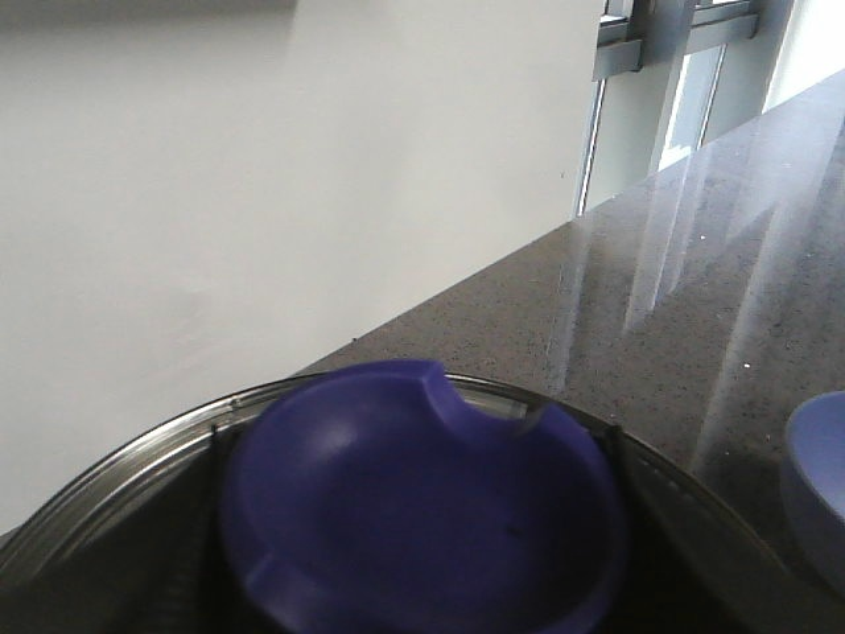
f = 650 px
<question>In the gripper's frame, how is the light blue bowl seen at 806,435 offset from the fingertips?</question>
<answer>Shift 8.6 inches right, 5.3 inches down and 8.5 inches forward.</answer>
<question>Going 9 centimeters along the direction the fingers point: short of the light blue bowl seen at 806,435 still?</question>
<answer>yes</answer>
